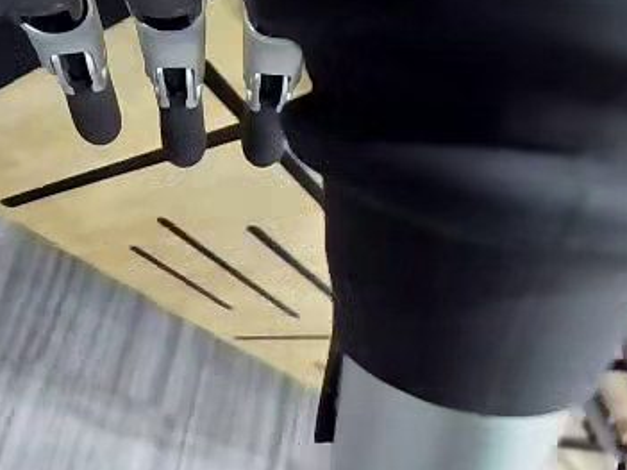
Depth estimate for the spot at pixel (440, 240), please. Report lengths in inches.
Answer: 2.4
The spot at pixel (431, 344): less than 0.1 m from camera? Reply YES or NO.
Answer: YES
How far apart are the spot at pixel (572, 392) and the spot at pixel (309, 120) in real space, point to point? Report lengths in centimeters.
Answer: 4.9
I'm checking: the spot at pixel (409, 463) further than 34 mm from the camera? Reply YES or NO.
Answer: YES
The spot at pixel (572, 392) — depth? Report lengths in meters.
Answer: 0.072
